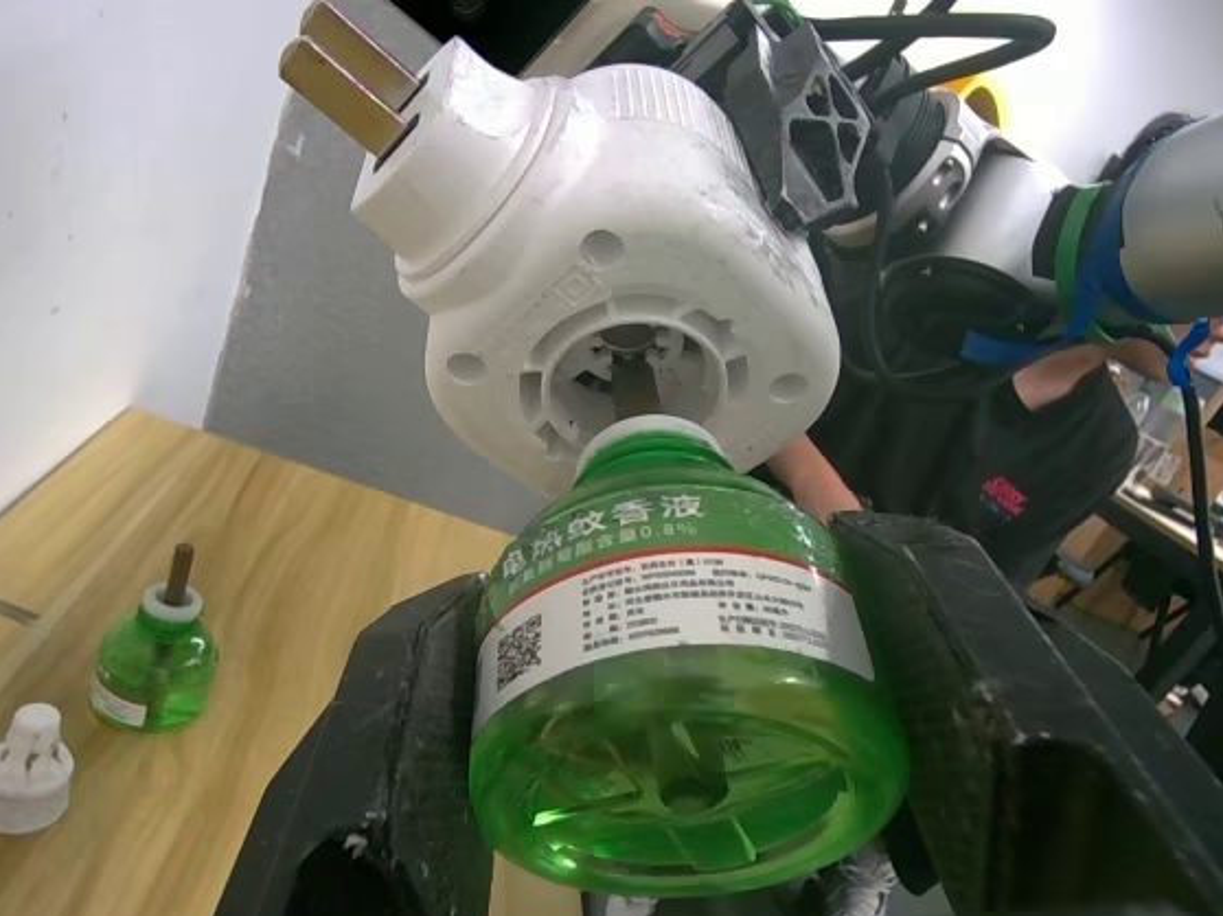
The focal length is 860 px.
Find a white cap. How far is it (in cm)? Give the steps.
Position in the image: (27, 772)
Edges: (15, 836), (35, 704)
Apparent size = sqrt((35 - 15)**2 + (836 - 704)**2) = 134 px
True size ~ 4.2 cm
Distance = focal length * true size / apparent size = 860 * 4.2 / 134 = 27.0 cm
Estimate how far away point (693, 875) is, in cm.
9.0
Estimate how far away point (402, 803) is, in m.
0.065
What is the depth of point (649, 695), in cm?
7.0
